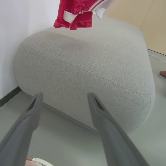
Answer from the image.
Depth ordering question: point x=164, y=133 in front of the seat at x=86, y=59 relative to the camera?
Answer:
no
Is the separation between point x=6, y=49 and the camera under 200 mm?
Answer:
no
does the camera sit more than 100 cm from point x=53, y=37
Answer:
no
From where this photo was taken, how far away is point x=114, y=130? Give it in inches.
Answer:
2.8
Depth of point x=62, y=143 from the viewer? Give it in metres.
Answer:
0.505
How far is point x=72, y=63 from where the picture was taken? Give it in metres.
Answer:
0.385
